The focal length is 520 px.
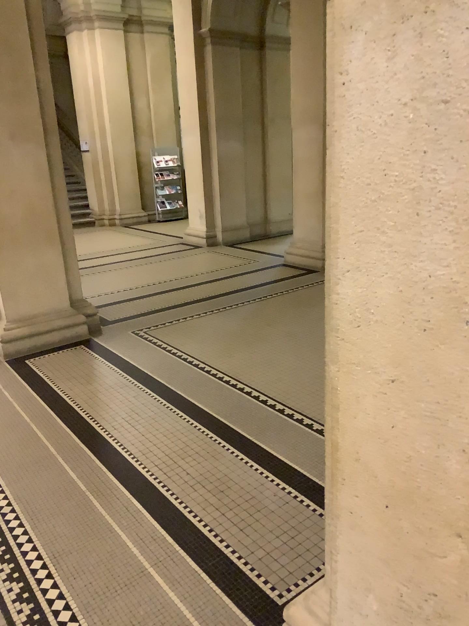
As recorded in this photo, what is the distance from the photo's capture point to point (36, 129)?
413 cm

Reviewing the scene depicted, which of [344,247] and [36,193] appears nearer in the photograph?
[344,247]

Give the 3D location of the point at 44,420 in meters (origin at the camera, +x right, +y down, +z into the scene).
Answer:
(-1.17, 0.71, 3.20)

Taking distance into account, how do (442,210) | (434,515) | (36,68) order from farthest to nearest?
1. (36,68)
2. (434,515)
3. (442,210)

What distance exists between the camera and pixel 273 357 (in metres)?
3.94

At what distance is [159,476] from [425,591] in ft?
5.81

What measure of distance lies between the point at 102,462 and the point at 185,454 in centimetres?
44

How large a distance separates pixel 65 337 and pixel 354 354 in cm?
381

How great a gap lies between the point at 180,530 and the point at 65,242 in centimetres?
300

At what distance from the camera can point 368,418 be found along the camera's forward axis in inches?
40.7

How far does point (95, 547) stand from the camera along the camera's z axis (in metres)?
2.14

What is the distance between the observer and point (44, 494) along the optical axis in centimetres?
250

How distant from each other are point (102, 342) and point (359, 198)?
3793mm

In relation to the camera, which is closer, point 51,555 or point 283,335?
point 51,555

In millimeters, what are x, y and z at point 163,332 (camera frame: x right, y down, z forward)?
(-616, 233, 4578)

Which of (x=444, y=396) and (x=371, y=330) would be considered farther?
(x=371, y=330)

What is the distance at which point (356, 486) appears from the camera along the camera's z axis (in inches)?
43.6

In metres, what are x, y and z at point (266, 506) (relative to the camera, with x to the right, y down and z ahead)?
(0.15, 0.90, 2.34)

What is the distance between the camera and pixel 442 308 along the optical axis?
2.77 feet

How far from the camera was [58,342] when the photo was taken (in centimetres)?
442

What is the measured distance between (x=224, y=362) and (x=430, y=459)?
302 cm

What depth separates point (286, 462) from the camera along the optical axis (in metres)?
2.65

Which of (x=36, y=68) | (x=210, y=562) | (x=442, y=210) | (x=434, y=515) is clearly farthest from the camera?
(x=36, y=68)
